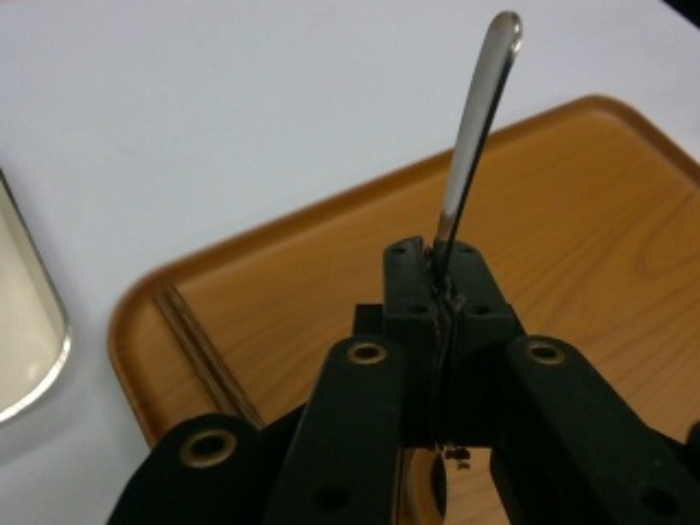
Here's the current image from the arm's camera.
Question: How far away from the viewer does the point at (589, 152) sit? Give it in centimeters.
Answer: 32.4 cm

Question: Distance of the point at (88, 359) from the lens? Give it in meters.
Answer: 0.203 m

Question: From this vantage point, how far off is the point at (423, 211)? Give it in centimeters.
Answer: 27.0 cm

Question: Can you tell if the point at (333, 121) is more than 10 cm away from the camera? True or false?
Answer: True

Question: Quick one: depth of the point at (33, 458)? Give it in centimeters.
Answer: 18.2 cm

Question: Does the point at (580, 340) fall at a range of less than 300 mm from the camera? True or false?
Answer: True

